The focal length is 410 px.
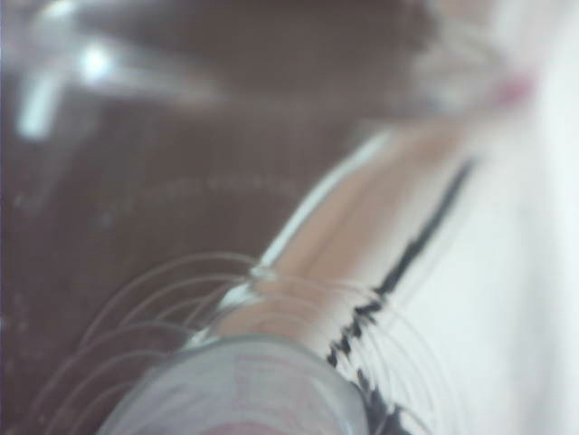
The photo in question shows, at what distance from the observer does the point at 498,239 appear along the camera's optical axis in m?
0.258

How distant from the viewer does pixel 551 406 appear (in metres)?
0.189

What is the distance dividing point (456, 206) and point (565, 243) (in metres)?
0.076

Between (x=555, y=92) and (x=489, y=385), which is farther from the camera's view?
(x=555, y=92)

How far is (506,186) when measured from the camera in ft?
0.914

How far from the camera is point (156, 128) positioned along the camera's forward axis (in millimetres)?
274

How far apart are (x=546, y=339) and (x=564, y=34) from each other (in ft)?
0.845

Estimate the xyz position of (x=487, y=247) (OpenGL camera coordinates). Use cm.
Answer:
(11.9, -1.8, -25.9)

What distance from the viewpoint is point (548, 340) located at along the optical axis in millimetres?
207

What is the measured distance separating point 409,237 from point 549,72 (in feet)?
0.556

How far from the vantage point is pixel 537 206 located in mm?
255

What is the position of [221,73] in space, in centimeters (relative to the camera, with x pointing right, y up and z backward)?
(-5.5, 10.5, -29.8)

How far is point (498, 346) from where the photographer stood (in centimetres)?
22.0

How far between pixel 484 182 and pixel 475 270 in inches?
2.81

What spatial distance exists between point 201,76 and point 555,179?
0.244 meters

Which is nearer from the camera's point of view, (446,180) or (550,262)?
(550,262)

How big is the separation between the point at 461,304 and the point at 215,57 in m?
0.236

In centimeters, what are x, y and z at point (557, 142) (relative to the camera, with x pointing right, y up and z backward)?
(17.3, 5.0, -27.4)

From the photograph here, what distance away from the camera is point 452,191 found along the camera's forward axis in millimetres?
304

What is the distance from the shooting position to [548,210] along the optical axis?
0.249 meters
